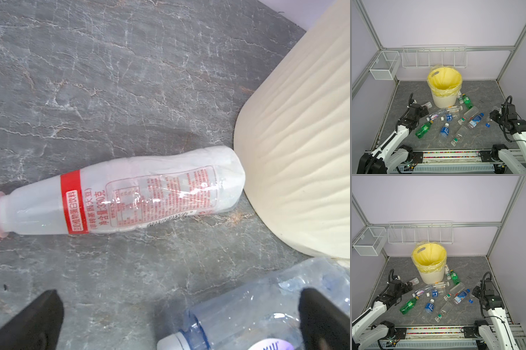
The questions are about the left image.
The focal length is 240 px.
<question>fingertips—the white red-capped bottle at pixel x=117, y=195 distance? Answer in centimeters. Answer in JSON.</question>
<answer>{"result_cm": 9.4}</answer>
